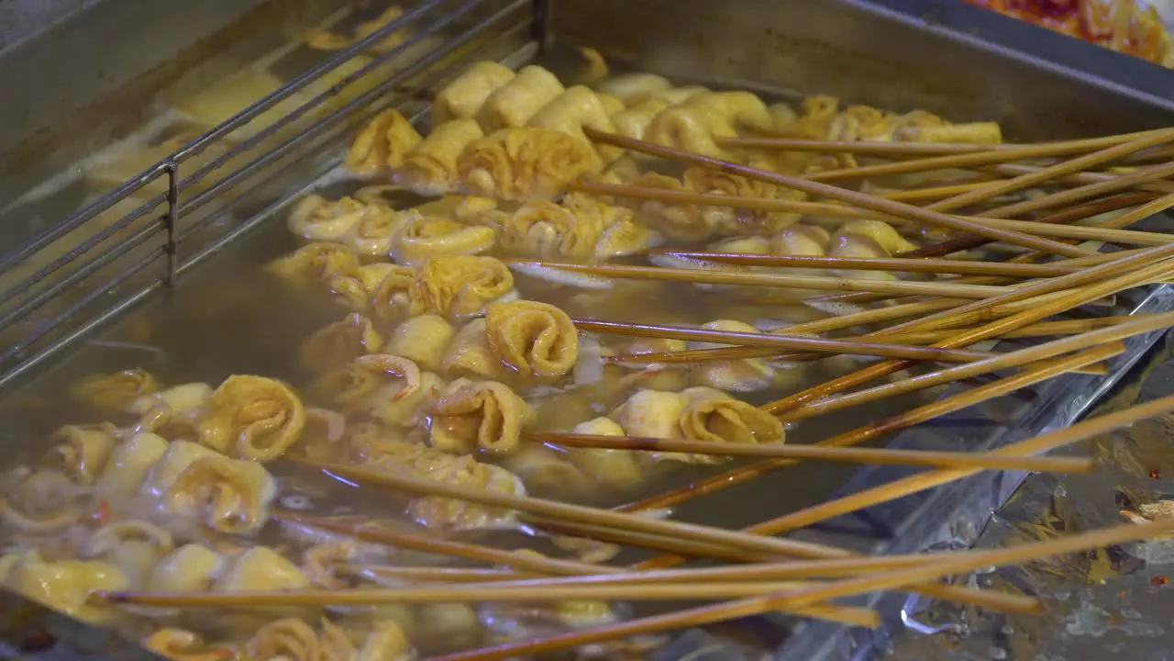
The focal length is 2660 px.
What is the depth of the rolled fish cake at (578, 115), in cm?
117.1
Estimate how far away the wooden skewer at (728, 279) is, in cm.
103.8
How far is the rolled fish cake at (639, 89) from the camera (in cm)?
123.9
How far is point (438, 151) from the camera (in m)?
1.145
